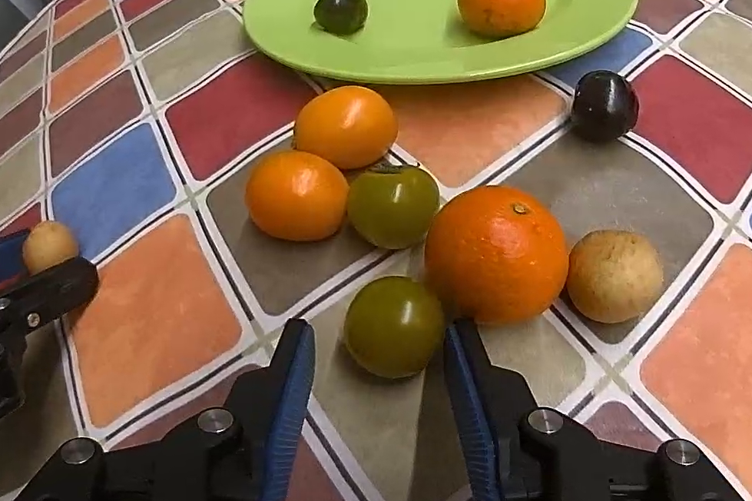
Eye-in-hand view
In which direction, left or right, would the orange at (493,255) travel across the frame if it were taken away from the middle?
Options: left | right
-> right
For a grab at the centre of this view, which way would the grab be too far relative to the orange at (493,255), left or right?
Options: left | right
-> left
